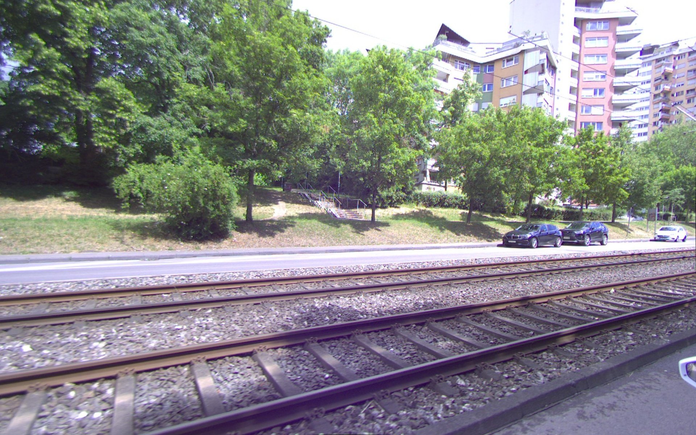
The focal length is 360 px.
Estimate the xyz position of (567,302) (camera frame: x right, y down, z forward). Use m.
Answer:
(4.19, 1.52, 6.88)

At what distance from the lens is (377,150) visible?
20116 millimetres

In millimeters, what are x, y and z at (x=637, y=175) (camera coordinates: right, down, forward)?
(30607, -4557, 38158)

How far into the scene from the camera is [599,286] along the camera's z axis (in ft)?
27.2

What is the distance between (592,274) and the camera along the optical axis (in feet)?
33.9

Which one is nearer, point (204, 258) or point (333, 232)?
point (204, 258)

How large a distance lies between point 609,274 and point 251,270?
1006cm

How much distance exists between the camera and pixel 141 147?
62.0 ft

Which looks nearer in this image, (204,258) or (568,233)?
(204,258)

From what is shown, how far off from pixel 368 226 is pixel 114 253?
12865mm

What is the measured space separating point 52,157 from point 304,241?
20467 mm

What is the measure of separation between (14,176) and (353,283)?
78.1 feet

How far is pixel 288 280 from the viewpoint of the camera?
26.8 feet

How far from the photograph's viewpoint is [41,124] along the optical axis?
22915mm

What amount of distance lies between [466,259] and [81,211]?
18.9 m

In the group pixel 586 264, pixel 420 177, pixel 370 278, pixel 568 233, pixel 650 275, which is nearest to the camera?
pixel 370 278

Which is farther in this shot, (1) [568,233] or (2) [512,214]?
(2) [512,214]

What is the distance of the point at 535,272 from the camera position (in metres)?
10.5

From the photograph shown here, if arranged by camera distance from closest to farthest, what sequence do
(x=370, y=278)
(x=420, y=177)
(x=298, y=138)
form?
(x=370, y=278), (x=298, y=138), (x=420, y=177)

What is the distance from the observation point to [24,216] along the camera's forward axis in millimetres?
16587

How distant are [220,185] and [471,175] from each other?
1643 cm

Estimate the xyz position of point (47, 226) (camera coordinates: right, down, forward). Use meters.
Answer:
(-11.47, 0.21, 13.50)

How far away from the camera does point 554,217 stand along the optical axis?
40.5m
